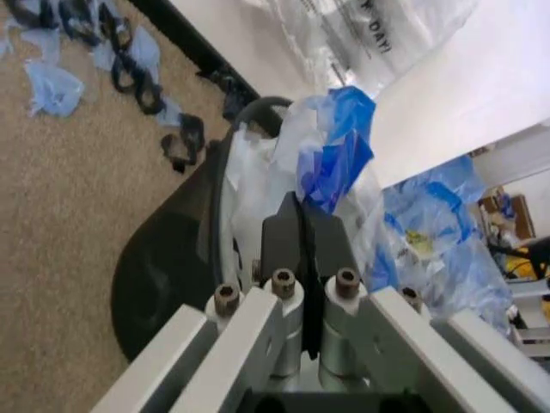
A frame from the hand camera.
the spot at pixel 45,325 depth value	0.311 metres
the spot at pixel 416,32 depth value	0.409 metres
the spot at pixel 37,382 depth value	0.298 metres
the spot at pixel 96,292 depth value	0.352 metres
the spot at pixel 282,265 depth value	0.099 metres
